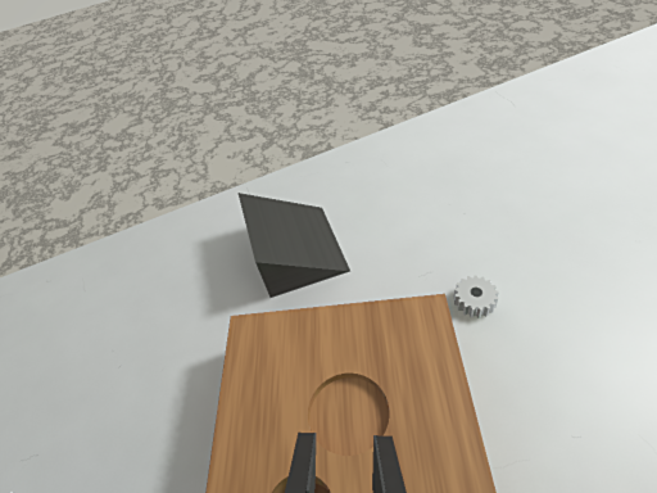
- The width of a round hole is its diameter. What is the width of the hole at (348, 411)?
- 3.6cm.
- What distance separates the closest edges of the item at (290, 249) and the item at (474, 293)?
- 6.6cm.
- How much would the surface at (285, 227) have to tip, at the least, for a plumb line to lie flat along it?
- 56°.
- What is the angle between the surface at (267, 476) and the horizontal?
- 0°.
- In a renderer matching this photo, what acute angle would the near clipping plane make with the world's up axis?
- 48°.
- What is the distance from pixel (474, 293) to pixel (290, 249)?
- 11.4cm.
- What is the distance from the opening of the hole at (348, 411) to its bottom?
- 0.5cm.
